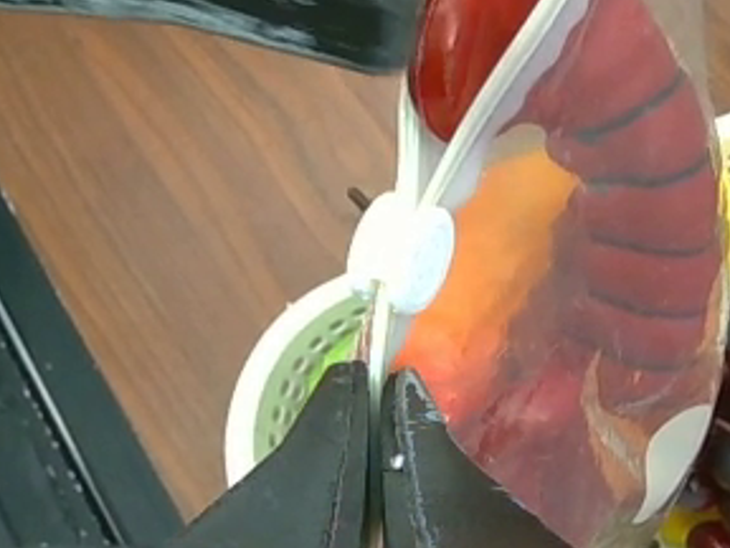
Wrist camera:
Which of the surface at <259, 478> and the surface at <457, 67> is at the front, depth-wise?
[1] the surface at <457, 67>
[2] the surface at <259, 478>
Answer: [2] the surface at <259, 478>
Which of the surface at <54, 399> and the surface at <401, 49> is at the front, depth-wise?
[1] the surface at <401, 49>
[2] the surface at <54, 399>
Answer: [1] the surface at <401, 49>
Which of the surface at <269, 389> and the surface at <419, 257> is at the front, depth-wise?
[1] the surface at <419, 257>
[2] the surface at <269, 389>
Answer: [1] the surface at <419, 257>
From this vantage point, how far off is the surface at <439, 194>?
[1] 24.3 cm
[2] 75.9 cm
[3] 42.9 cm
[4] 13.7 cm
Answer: [4] 13.7 cm
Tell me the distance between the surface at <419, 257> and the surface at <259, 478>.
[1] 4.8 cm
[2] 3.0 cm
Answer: [1] 4.8 cm
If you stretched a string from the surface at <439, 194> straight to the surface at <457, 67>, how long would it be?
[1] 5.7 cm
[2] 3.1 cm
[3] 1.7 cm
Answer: [3] 1.7 cm
